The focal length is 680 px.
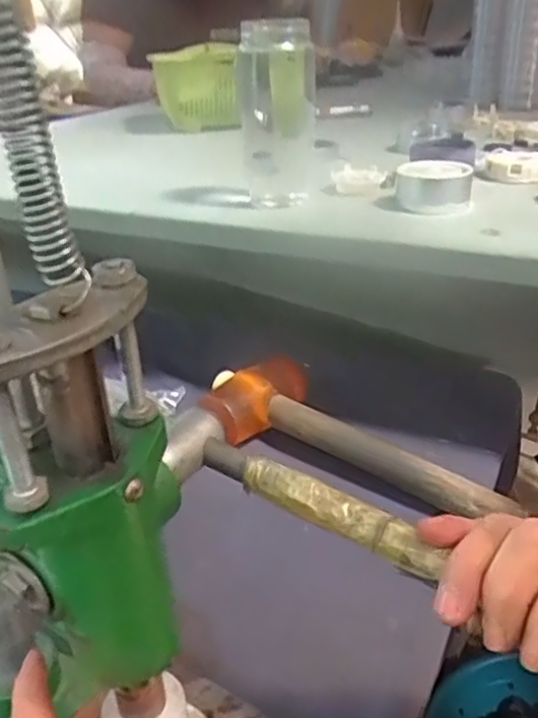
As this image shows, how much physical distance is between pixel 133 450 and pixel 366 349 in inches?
19.38

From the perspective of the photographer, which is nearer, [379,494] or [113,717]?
[113,717]

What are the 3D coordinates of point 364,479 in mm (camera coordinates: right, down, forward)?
(80, 101, 566)

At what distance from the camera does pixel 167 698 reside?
0.317m

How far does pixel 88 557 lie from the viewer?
0.250 m

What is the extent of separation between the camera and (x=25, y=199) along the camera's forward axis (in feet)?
0.625

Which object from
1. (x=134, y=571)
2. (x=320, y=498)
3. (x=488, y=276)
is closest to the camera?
(x=134, y=571)

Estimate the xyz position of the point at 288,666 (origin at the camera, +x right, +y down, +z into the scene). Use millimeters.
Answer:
(12, 190, 418)

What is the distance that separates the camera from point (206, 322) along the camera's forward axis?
2.574ft

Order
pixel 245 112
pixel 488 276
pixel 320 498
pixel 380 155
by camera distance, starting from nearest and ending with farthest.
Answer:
pixel 320 498
pixel 488 276
pixel 245 112
pixel 380 155

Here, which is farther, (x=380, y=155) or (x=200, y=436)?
(x=380, y=155)

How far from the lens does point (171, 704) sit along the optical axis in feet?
1.034

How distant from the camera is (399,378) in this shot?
28.40 inches

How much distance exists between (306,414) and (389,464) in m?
0.089

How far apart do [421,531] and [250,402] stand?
34.0 centimetres

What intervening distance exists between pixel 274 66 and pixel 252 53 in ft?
0.100

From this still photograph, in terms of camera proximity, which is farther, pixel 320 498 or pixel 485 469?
pixel 485 469

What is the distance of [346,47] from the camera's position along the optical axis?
1.577 m

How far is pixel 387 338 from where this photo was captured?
2.301ft

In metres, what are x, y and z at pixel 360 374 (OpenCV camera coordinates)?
(0.101, 0.017, 0.744)

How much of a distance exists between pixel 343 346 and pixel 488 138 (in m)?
0.396

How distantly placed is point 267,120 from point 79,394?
0.462 m

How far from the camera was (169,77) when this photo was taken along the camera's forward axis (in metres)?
1.007
